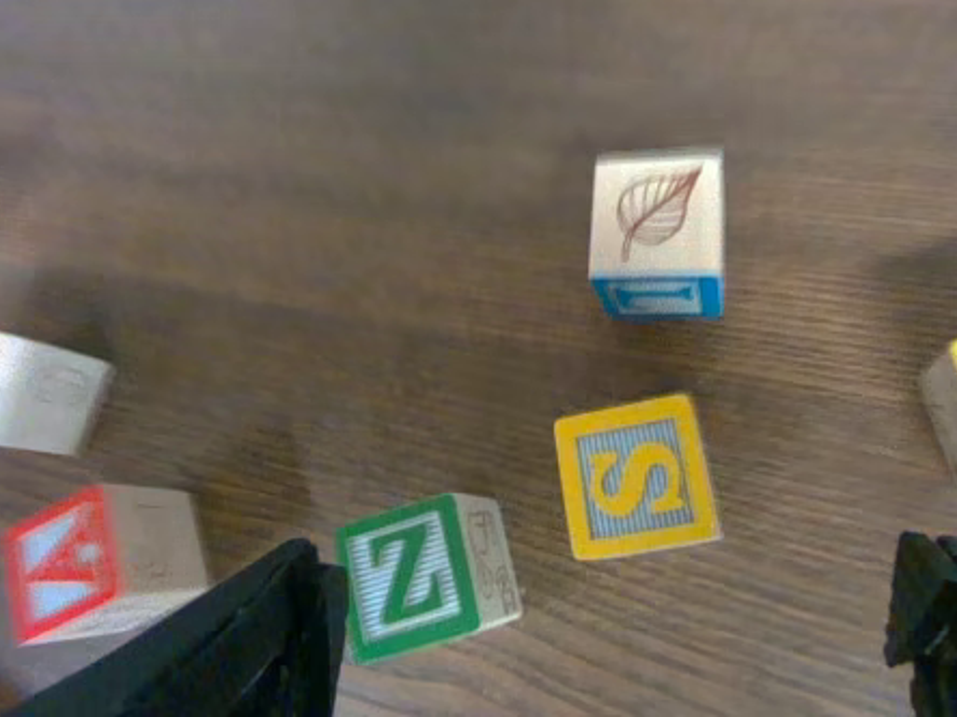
Q1. Were the yellow cube at column 632, row 459 and the green-bordered cube at column 425, row 554 swapped, would the camera then see the yellow cube at column 632, row 459 to the right or left of the green-bordered cube at column 425, row 554?
A1. left

Q2. In 'from the camera, the green-bordered cube at column 425, row 554 is on the ___ of the yellow cube at column 632, row 459', which option is correct, left or right?
A2. left

